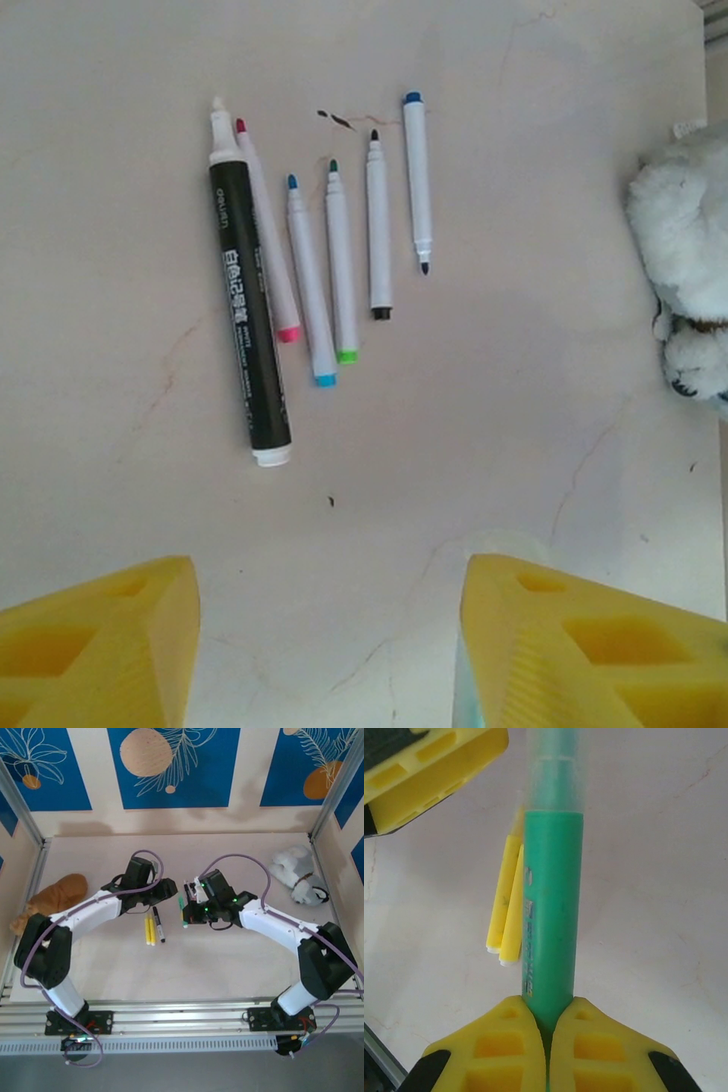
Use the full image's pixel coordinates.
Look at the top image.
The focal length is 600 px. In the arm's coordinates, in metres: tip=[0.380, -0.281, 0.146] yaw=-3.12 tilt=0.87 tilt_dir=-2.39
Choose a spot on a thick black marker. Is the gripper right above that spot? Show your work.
Thick black marker: pixel (249, 303)
Where the gripper would land: (69, 504)
Error right in the picture ≈ 0.058 m
Error up in the picture ≈ 0.068 m
Picture right, in the arm's axes = (cos(yaw), sin(yaw)) = (cos(-3.12), sin(-3.12)) = (-1.000, -0.022)
Picture up, in the arm's axes = (-sin(yaw), cos(yaw)) = (0.022, -1.000)
Move = error right × picture right + error up × picture up = 0.058 × (-1.000, -0.022) + 0.068 × (0.022, -1.000) = (-0.057, -0.069) m
Goal = tip + move = (0.380, -0.281) + (-0.057, -0.069) = (0.323, -0.350) m
Distance to move = √((-0.057)² + (-0.069)²) = 0.089 m
Lined up (within 0.02 m)? 0.089 ≥ 0.02, so no
